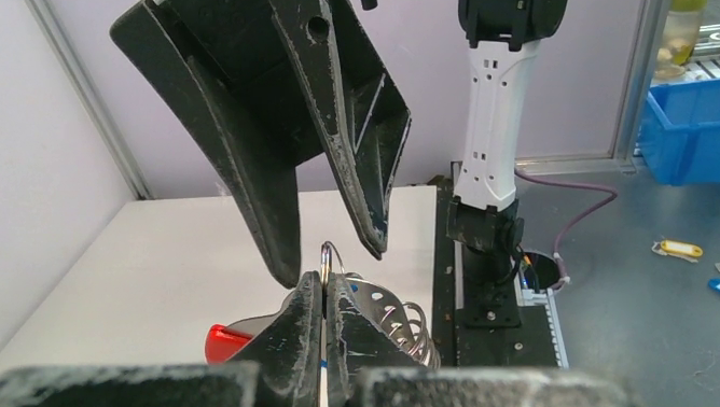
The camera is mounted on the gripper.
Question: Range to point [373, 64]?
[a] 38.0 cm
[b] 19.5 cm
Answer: b

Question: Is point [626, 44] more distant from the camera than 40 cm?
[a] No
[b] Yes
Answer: b

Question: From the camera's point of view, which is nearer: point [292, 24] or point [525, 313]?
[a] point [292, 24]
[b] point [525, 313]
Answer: a

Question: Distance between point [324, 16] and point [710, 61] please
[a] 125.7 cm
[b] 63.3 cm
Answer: a

